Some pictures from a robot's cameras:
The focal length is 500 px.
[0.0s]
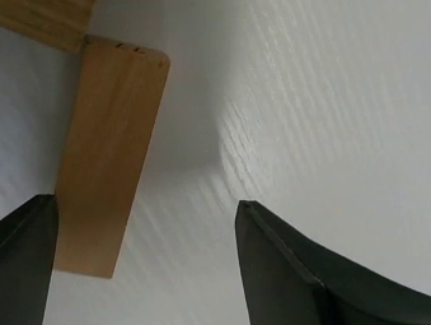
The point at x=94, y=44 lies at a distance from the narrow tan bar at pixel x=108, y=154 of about 3cm.
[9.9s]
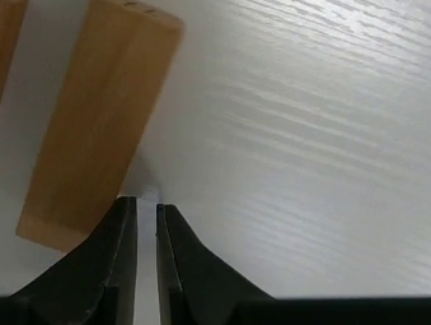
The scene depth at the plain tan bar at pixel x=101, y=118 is 13cm.
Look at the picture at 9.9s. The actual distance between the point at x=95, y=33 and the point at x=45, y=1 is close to 2cm.
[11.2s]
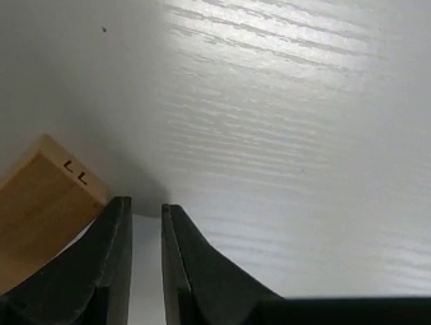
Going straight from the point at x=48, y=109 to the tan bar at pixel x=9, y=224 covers 3cm.
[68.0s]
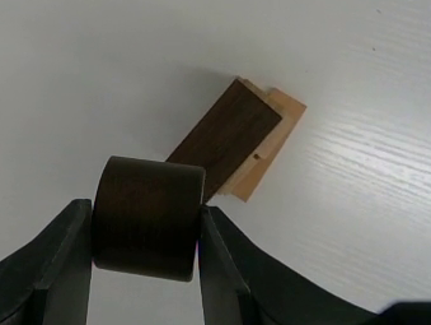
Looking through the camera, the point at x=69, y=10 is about 36cm away.
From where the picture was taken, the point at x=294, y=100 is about 33cm away.
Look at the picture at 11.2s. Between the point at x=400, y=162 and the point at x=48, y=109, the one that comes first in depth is the point at x=48, y=109.
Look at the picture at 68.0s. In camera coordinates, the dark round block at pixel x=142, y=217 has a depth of 14cm.
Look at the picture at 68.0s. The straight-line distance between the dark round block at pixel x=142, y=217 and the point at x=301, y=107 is 22cm.
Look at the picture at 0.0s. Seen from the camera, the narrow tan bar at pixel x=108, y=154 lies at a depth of 14cm.
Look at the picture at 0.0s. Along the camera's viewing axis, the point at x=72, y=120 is 14cm out.
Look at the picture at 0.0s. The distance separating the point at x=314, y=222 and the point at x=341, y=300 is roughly 11cm.
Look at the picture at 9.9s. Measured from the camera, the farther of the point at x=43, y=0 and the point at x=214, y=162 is the point at x=214, y=162.
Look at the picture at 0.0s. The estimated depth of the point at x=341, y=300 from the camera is 8cm.
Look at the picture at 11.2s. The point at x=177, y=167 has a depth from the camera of 15cm.
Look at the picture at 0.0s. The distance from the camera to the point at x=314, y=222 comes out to 18cm.
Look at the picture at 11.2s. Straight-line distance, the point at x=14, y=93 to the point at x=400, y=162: 12cm.
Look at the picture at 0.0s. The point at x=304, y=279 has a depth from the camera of 9cm.
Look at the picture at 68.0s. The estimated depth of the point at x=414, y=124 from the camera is 33cm.
